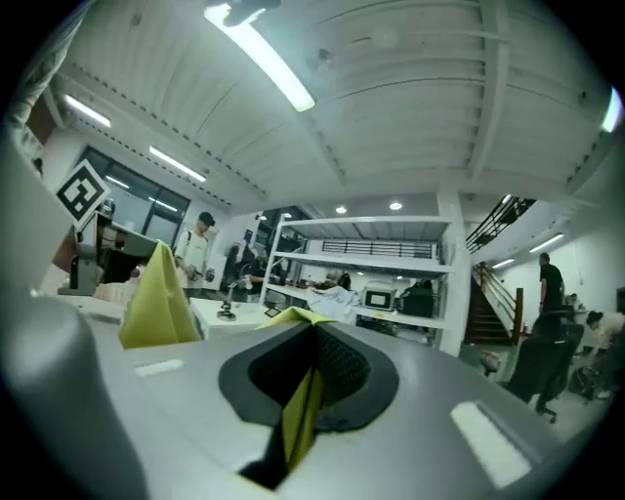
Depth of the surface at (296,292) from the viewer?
Approximately 148.6 centimetres.
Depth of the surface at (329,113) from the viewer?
Approximately 126.1 centimetres.
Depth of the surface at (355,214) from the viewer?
Approximately 737.2 centimetres.
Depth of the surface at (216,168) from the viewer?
Approximately 224.6 centimetres.
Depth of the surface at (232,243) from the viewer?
Approximately 453.1 centimetres.
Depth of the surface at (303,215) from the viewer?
Approximately 802.1 centimetres.
